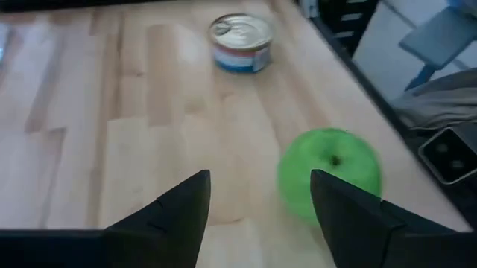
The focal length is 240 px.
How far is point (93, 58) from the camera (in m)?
0.337
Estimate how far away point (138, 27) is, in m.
0.388
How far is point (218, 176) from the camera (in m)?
0.236
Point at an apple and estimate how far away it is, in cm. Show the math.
Position in the image: (326, 149)
Edges: (280, 193), (372, 150)
Apparent span = √((372 - 280)² + (193 - 150)²) = 102 px
Actual span ≈ 7.5 cm
Depth = focal length × actual span / apparent span = 240 × 7.5 / 102 = 17.6 cm
